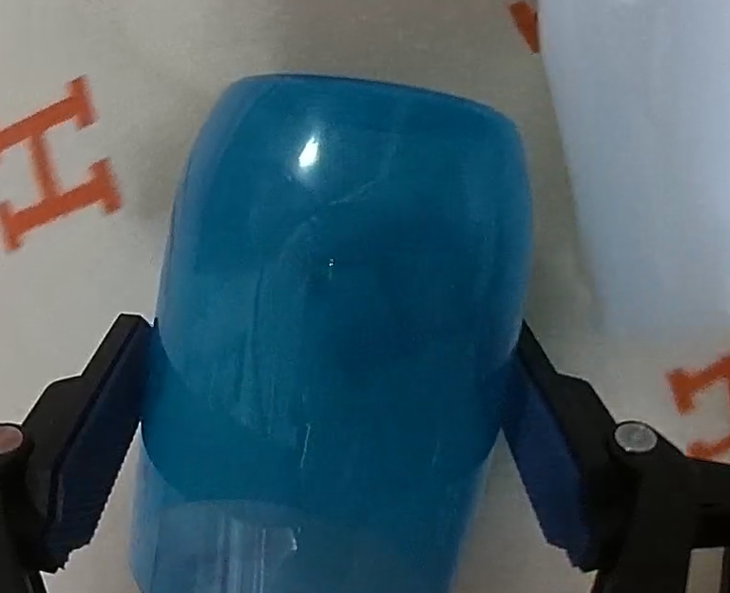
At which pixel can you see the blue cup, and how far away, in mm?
(337, 298), 87 mm

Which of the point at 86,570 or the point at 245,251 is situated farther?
the point at 86,570

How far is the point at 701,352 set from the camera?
0.17 meters

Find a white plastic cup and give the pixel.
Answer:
[680, 127]

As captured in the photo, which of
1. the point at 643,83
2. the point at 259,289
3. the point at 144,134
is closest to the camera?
the point at 259,289

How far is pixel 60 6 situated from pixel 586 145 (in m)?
0.17

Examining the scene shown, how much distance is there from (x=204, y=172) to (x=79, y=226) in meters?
0.10

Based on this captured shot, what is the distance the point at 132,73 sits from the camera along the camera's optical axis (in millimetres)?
160

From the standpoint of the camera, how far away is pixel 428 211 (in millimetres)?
88

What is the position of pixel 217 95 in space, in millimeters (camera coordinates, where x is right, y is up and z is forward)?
(-43, 58, 160)

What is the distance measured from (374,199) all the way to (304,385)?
30mm

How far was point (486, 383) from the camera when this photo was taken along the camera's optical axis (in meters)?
0.10

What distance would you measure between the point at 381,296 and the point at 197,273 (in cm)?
3.0

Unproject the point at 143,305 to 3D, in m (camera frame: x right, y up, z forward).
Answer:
(-0.066, -0.005, 0.168)

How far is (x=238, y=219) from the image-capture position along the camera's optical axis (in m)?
0.09

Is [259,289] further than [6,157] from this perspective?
No

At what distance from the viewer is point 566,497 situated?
81mm

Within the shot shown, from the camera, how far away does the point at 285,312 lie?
0.287ft

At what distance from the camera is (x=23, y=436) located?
7.7 centimetres
